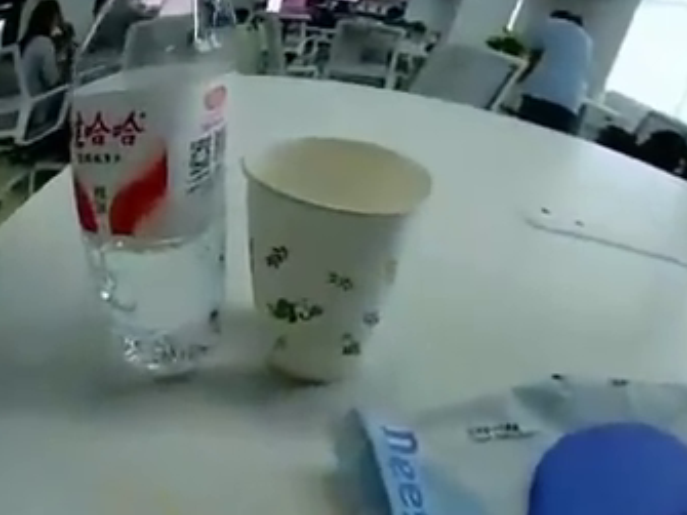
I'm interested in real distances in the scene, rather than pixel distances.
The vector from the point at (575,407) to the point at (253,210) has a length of 14.8 centimeters.
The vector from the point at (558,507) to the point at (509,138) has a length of 63.5 centimeters.
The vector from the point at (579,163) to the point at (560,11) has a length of 289.4 centimeters.
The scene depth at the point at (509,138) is 65.0 centimeters.
